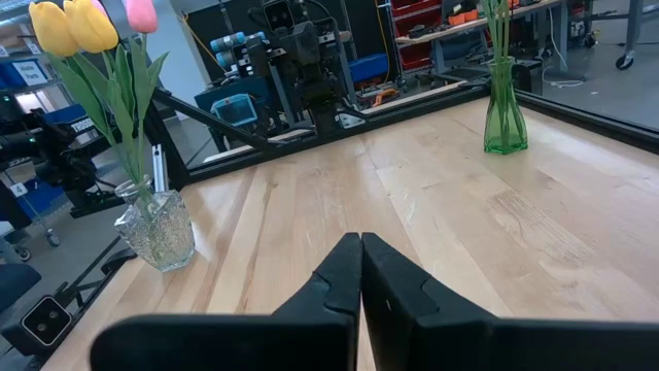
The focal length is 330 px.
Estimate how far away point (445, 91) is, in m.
0.78
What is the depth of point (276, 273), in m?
0.38
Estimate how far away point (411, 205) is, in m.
0.43
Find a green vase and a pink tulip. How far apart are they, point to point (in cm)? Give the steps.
Green vase: at (507, 140), depth ≈ 46.9 cm
Pink tulip: at (142, 22), depth ≈ 43.9 cm
Gap in the image plane ≈ 52.2 cm
Depth gap = 46.9 - 43.9 = 3.0 cm
Total distance = sqrt(gap in the image plane^2 + depth gap^2) = sqrt(52.2^2 + 3.0^2) = 52.3 cm
